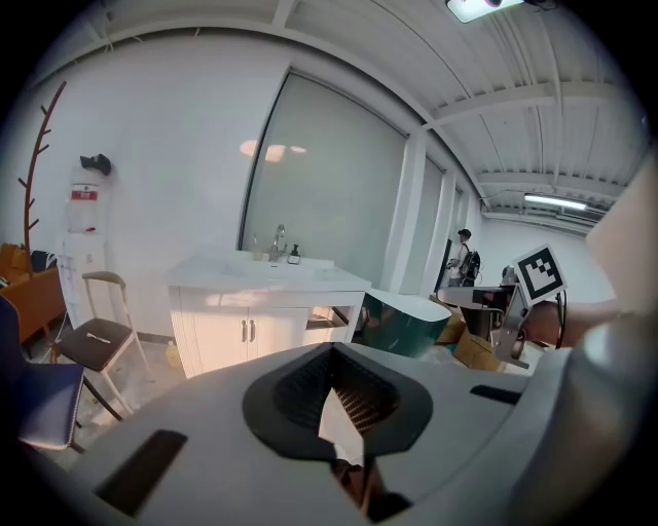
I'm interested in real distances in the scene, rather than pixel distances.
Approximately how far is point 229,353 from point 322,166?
59.73 inches

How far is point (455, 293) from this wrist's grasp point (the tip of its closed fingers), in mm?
204

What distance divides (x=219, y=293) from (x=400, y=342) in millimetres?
1242

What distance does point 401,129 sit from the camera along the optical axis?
61.15 inches

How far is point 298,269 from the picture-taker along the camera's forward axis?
1084 millimetres

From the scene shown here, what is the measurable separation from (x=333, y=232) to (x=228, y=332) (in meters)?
1.146

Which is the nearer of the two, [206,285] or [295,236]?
[206,285]

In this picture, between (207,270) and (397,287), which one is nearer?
(207,270)

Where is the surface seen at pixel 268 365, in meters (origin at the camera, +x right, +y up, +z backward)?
(-0.033, -0.056, -0.073)

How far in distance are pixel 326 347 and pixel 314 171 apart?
4.703ft

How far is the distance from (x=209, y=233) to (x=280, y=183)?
0.659 meters

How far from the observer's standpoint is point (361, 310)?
4.217 feet

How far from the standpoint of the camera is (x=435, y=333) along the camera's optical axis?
113.6 cm

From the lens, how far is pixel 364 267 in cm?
169.4

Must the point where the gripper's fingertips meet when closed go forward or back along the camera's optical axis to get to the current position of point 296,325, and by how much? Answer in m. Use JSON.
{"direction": "forward", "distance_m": 0.643}

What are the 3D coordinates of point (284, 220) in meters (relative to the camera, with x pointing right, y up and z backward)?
(-0.369, 0.348, -1.220)

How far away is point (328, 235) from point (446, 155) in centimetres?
235.7

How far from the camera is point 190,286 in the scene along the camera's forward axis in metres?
0.475

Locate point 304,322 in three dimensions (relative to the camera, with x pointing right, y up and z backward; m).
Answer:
(-0.127, -0.310, -0.771)

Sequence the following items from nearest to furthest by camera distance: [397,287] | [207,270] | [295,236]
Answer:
1. [207,270]
2. [295,236]
3. [397,287]

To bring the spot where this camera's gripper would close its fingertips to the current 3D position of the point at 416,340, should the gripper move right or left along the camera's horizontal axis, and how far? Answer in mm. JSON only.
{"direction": "right", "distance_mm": 649}

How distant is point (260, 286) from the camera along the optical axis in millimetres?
620

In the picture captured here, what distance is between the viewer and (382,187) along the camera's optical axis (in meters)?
1.596

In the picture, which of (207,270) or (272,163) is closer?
(207,270)

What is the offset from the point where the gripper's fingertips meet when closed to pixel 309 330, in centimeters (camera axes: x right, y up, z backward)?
(-11.3, -31.5, -69.0)

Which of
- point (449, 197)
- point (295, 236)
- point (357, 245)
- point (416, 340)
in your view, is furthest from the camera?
point (449, 197)

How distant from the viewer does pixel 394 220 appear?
1753mm
